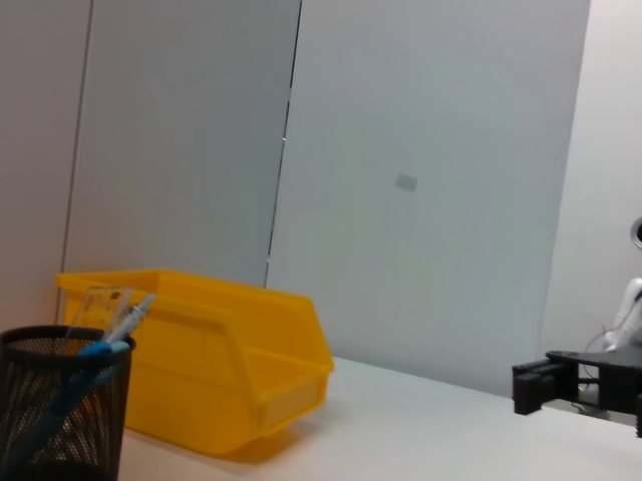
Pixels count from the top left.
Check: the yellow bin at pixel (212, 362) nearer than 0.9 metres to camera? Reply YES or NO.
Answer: YES
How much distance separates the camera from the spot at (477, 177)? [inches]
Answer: 33.0 inches
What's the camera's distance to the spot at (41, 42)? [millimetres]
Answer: 515 millimetres
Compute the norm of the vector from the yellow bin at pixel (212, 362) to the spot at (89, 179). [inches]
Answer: 9.1 inches
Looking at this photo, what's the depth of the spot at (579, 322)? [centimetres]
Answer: 223.3 centimetres
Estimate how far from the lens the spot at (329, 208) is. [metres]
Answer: 0.912 metres
